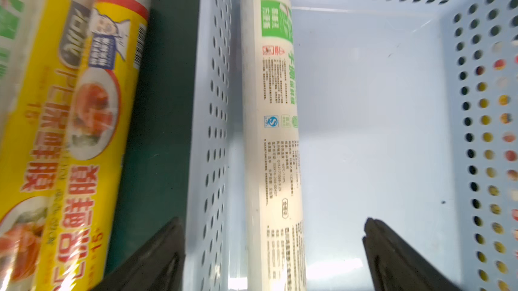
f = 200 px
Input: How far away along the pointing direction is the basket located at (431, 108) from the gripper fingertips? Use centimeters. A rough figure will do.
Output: 13
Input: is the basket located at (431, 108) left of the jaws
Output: No
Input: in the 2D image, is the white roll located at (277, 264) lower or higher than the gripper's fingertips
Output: Lower
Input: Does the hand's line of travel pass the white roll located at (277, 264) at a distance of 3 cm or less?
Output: No
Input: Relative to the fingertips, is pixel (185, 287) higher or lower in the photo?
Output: Lower
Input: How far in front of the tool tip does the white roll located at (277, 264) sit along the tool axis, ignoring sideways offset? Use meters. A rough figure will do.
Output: 0.02
